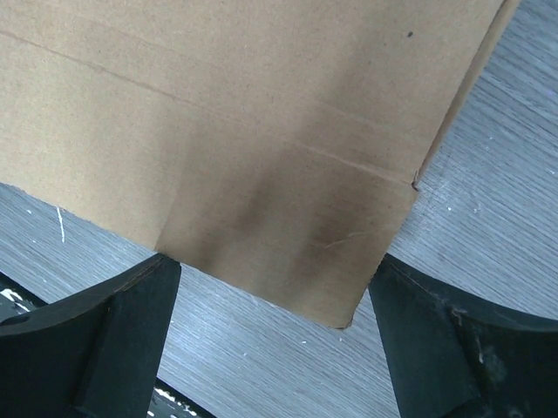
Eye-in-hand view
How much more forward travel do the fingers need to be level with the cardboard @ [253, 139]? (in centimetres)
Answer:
0.9 cm.
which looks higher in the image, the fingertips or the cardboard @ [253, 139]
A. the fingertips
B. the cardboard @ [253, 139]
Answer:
B. the cardboard @ [253, 139]
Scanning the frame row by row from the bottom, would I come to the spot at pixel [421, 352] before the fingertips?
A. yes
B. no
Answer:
A. yes
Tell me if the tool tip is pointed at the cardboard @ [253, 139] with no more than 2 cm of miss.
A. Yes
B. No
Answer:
B. No
